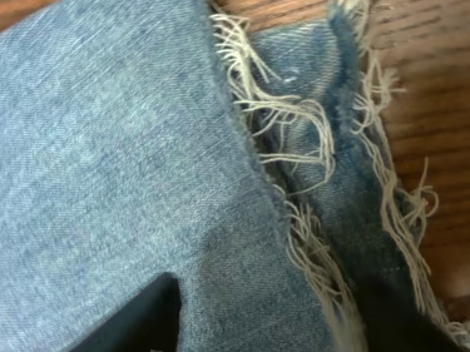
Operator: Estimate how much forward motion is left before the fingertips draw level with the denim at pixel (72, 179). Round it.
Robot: About 4 centimetres.
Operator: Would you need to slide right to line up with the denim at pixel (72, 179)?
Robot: Nope.
